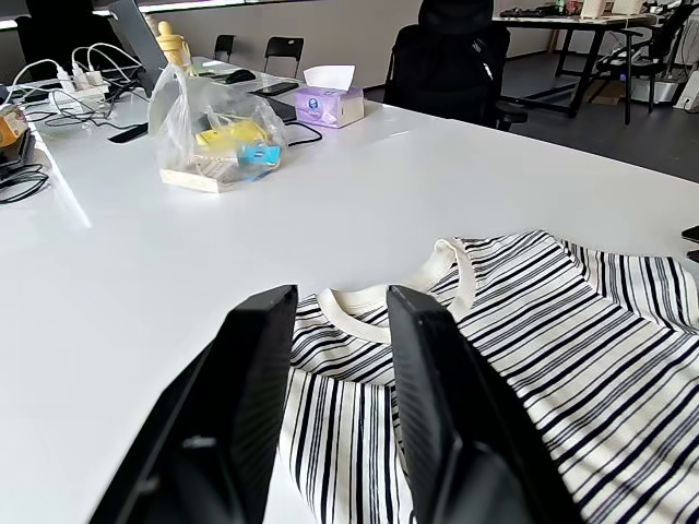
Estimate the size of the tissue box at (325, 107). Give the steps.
Actual size: about 14.5 cm
Endpoints: (296, 107), (363, 107)
Size in pixels = 363 - 296 = 67 px
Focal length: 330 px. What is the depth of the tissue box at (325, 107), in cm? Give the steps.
Depth = focal length * actual size / size in pixels = 330 * 14.5 / 67 = 71.4 cm
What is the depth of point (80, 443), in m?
0.210
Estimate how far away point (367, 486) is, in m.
0.181
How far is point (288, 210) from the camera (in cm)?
43.2
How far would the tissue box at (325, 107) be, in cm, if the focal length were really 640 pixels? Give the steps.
Depth = focal length * actual size / size in pixels = 640 * 14.5 / 67 = 138.5 cm
